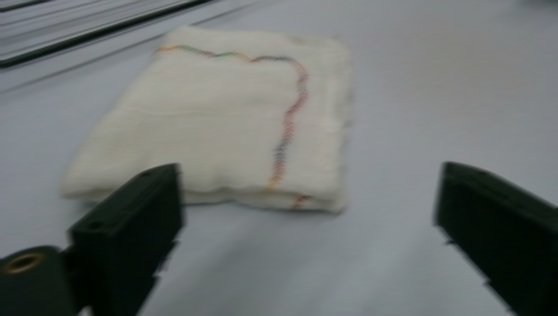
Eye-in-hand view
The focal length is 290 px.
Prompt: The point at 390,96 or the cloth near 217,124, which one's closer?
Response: The cloth near 217,124, it seems.

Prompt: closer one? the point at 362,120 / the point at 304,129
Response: the point at 304,129

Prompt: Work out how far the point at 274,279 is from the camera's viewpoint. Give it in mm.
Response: It's about 131 mm away.

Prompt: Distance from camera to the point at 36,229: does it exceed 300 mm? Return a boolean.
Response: false

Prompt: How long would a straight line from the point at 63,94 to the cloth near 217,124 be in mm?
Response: Looks like 108 mm.

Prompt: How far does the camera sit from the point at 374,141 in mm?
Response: Roughly 186 mm.

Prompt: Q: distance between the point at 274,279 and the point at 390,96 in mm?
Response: Estimated: 157 mm.

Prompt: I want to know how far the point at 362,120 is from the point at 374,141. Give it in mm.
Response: Looks like 19 mm.

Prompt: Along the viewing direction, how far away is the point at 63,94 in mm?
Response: Close to 181 mm.

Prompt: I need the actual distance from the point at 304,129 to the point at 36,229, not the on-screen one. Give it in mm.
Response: It comes to 141 mm.

